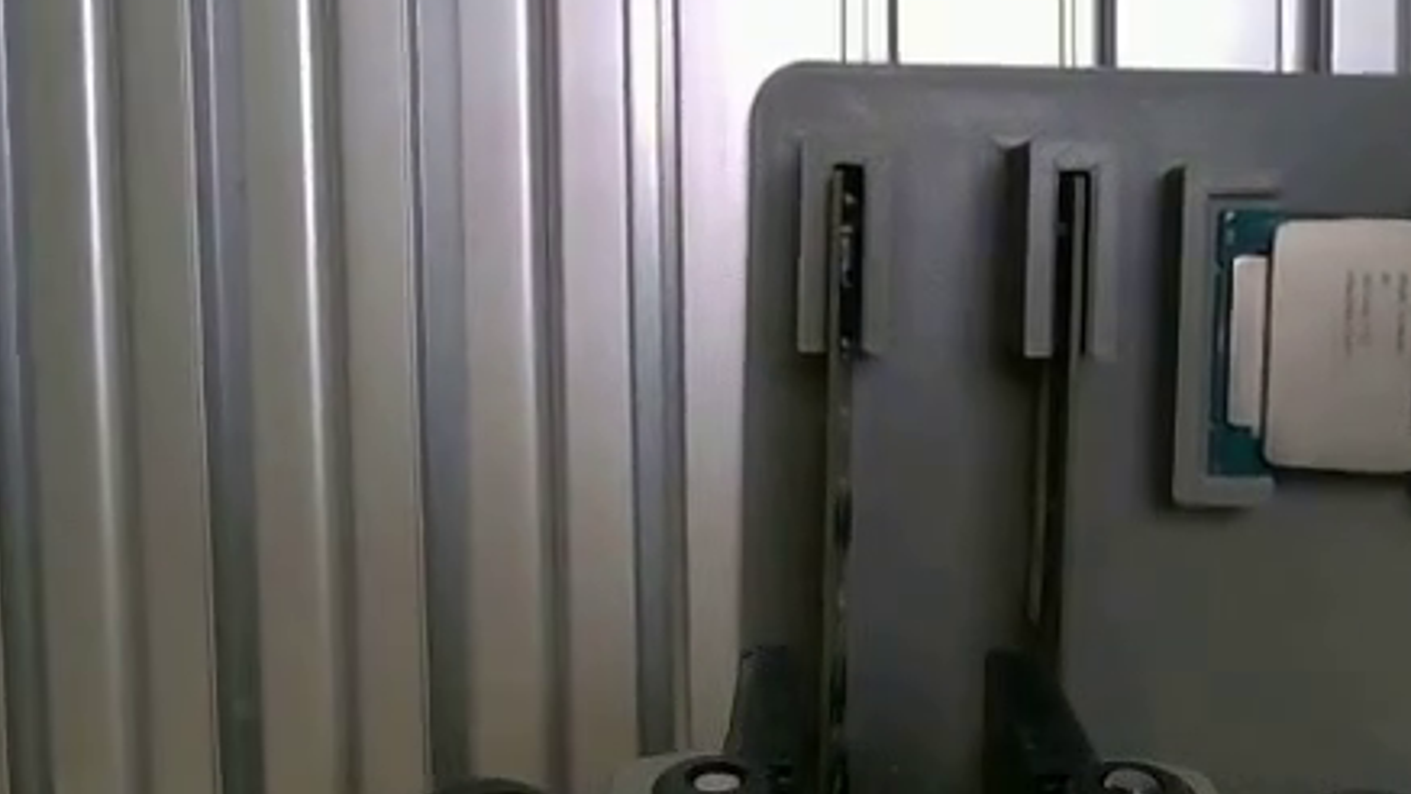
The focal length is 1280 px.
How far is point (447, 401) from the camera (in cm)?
23.7
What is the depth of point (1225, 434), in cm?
21.6
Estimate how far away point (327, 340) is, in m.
0.236
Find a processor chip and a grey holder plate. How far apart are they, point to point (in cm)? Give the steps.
Processor chip: pixel (1380, 301), depth ~ 21.1 cm
Grey holder plate: pixel (1335, 634), depth ~ 22.8 cm
Difference in the image plane ~ 6.0 cm
Depth difference = 22.8 - 21.1 = 1.7 cm
Straight-line distance = sqrt(difference in the image plane**2 + depth difference**2) = sqrt(6.0**2 + 1.7**2) = 6.2 cm
